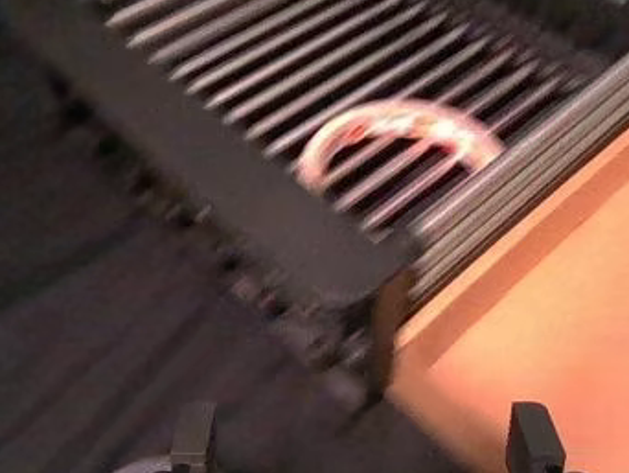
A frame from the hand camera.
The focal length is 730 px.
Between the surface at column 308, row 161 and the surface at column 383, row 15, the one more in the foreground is the surface at column 308, row 161.
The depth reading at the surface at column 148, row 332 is twelve inches.
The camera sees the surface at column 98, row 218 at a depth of thirteen inches.
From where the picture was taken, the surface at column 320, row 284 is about eight inches away.
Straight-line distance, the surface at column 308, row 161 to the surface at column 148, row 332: four inches.
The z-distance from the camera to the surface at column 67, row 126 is fifteen inches.
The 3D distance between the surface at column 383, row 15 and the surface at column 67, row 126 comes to eight inches.
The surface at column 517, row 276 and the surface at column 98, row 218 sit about eight inches from each other.
